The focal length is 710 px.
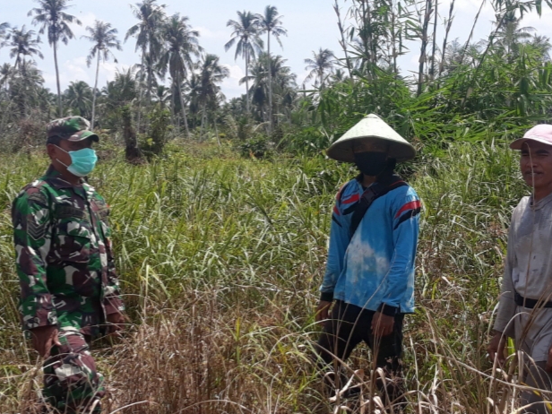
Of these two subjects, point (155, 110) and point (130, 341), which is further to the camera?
point (155, 110)

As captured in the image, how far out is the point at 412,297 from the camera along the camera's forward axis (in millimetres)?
3040

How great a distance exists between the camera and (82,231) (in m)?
3.31

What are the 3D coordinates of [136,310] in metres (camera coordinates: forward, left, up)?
(4.42, 0.84, -0.62)

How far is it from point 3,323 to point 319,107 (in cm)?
392

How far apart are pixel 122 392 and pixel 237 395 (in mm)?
491

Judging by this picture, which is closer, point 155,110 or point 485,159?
point 485,159

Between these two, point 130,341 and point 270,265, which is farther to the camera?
point 270,265

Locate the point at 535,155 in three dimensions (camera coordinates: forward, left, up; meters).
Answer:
(2.68, -0.99, 0.20)

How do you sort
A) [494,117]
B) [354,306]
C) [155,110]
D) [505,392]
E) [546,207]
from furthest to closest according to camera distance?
[155,110] → [494,117] → [354,306] → [546,207] → [505,392]

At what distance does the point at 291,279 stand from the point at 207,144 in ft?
42.2

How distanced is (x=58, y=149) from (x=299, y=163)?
3.72 metres

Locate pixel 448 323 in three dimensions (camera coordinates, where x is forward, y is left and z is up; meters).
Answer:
(3.75, -0.91, -0.61)

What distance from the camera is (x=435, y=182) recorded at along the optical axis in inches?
207

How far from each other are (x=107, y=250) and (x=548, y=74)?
500 centimetres

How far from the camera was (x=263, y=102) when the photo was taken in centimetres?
5036

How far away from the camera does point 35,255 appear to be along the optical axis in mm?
3111

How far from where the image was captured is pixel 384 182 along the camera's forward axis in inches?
126

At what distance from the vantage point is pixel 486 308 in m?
3.92

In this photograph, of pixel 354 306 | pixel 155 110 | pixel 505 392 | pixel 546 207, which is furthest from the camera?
pixel 155 110

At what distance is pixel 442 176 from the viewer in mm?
5323

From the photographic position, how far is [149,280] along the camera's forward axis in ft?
14.7

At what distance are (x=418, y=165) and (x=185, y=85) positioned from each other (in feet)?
143
